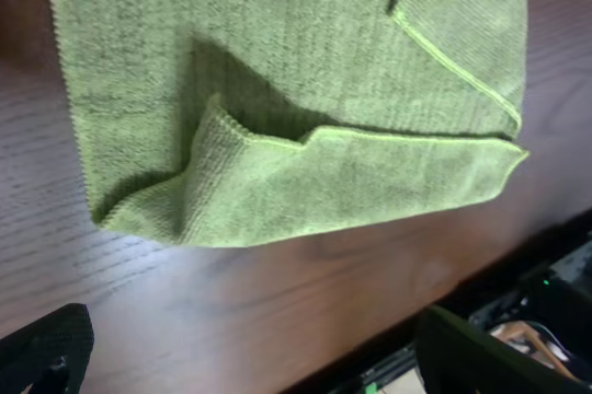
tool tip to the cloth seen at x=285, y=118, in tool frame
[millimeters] right: 19, then up: 26, then forward: 119
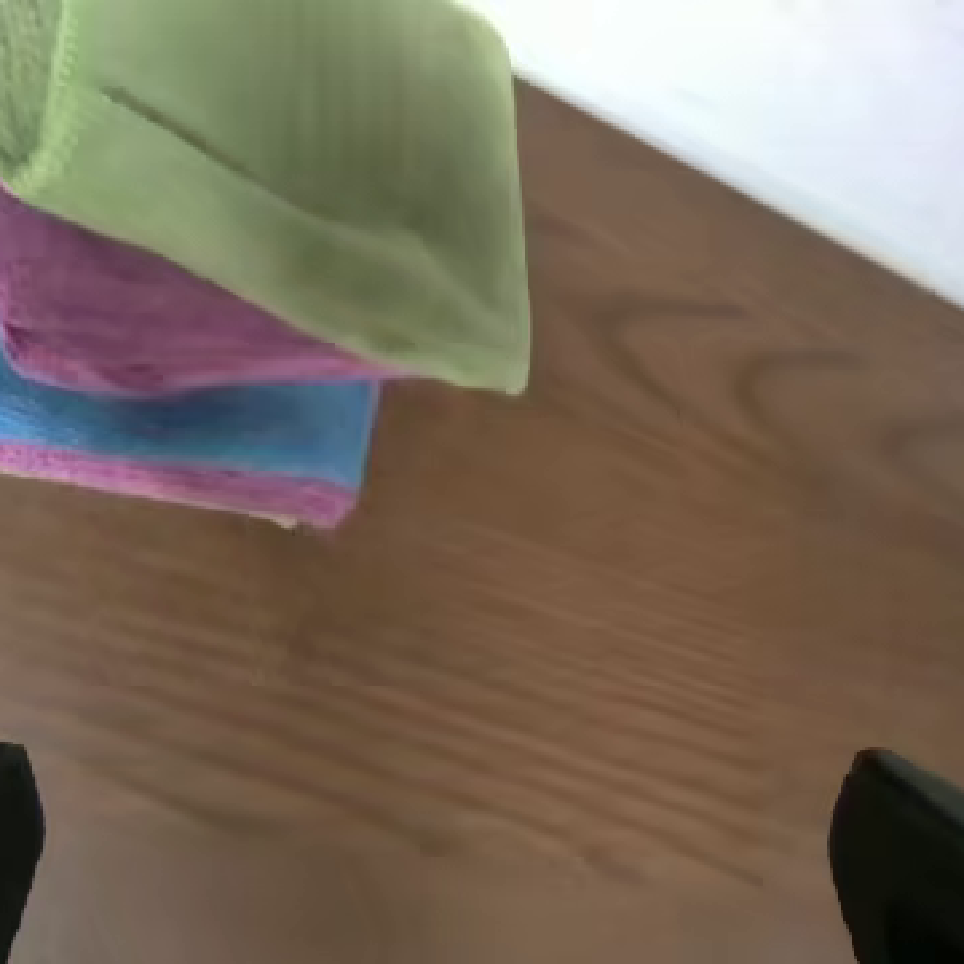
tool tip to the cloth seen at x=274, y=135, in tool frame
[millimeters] left: 35, then up: 56, then forward: 145
